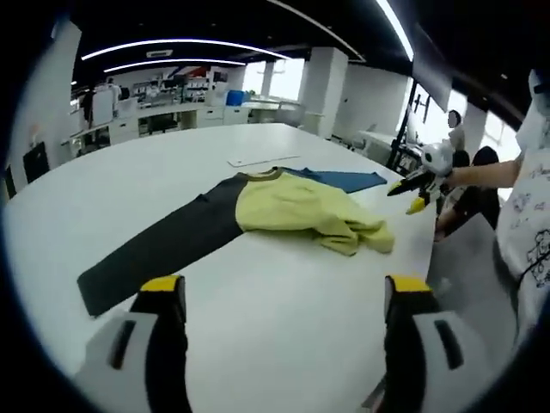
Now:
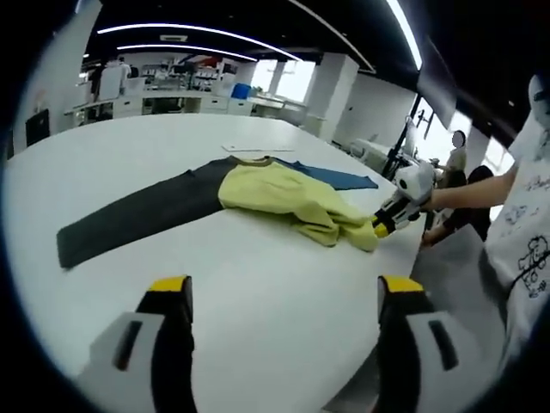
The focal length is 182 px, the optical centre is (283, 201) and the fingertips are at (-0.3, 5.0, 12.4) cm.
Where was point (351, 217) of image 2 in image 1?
[368, 223]
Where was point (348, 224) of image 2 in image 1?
[366, 230]
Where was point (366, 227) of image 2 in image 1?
[382, 230]
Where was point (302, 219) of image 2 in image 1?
[322, 233]
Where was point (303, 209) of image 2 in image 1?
[322, 222]
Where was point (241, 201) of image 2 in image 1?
[260, 223]
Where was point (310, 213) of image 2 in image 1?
[329, 225]
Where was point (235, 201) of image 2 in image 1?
[255, 223]
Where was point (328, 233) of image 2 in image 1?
[348, 242]
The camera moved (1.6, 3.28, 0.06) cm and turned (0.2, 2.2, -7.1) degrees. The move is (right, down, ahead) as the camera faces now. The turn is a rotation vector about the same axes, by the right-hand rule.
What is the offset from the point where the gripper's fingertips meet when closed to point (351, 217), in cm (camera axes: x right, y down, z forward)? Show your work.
Same point in image 1: (368, 223)
Lens distortion: too large to triangulate
Depth by eye ~ 32.5 cm
Right of the camera ~ 12.9 cm
Down from the camera ~ 3.0 cm
Offset = (right, down, depth) - fingertips = (12.9, 3.0, 32.5) - (-0.3, 5.0, 12.4) = (13.2, -2.0, 20.1) cm
Between the fingers? no
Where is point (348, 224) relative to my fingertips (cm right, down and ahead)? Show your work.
Same point in image 1: (366, 230)
Lens distortion: too large to triangulate
Depth by eye ~ 32.8 cm
Right of the camera ~ 12.4 cm
Down from the camera ~ 4.3 cm
Offset = (right, down, depth) - fingertips = (12.4, 4.3, 32.8) - (-0.3, 5.0, 12.4) = (12.7, -0.7, 20.4) cm
Between the fingers? no
